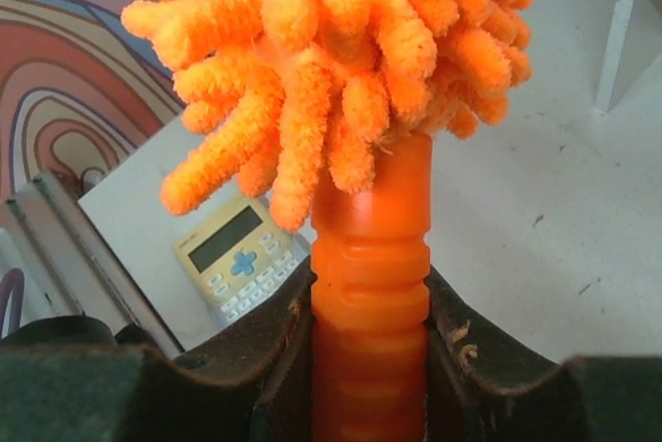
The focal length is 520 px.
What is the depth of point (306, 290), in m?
0.115
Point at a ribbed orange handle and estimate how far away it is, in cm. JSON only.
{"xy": [369, 250], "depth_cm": 10.1}
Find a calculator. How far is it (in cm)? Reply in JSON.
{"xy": [238, 256], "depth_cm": 38.3}
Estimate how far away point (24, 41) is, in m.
0.430
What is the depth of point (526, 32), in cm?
11.3
